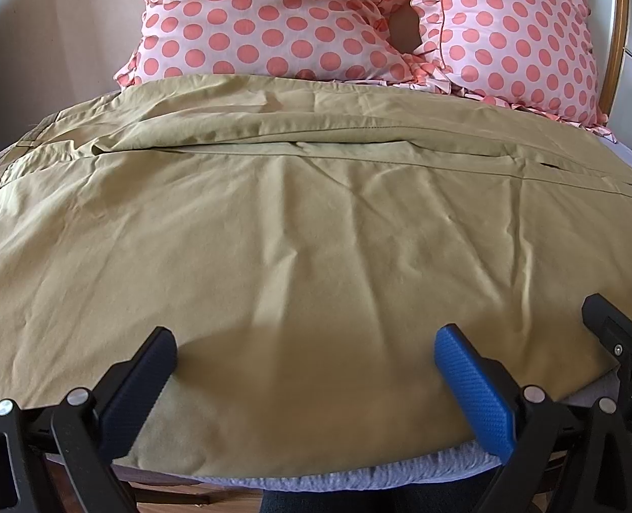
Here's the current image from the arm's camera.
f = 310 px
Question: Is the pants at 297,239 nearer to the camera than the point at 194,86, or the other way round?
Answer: The pants at 297,239

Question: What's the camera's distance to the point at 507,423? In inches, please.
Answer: 2.3 inches

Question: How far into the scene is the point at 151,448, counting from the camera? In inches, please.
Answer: 3.2 inches

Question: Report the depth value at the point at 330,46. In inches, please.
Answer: 14.1 inches

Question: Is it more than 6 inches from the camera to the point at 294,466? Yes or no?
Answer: No

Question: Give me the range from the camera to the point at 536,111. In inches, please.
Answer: 15.0 inches

